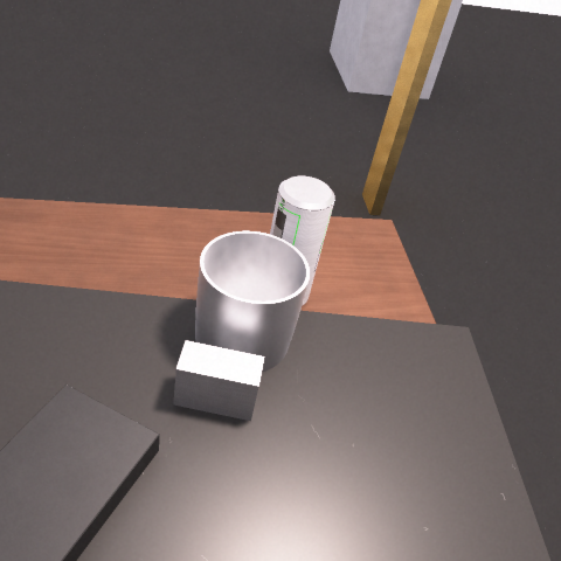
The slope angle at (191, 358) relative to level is 0 deg.
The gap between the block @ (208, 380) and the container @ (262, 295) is 14 mm.
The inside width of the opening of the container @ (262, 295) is 91 mm.
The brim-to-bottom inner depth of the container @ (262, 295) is 91 mm.
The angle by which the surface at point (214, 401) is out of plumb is 0 deg.
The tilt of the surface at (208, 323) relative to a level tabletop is 88 deg.
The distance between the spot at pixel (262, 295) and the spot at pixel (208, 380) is 142 mm.
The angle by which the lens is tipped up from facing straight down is 49 deg.
